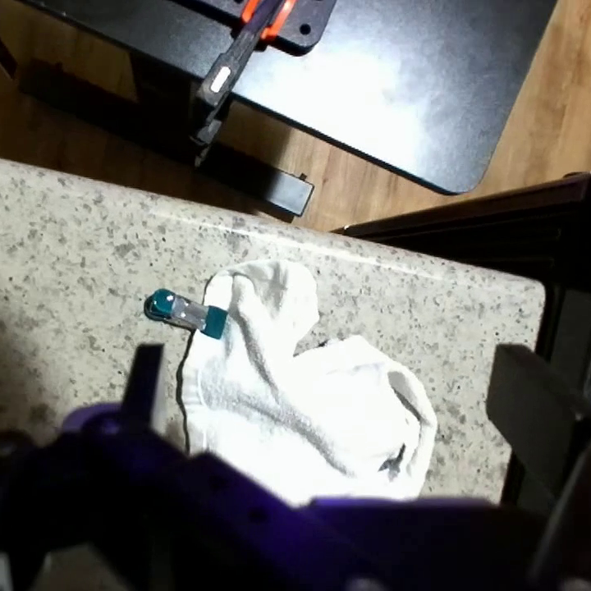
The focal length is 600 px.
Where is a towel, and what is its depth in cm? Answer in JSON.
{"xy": [315, 417], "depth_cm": 37.5}
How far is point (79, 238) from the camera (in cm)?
41.6
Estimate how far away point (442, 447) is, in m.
0.45
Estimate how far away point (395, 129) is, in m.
0.44
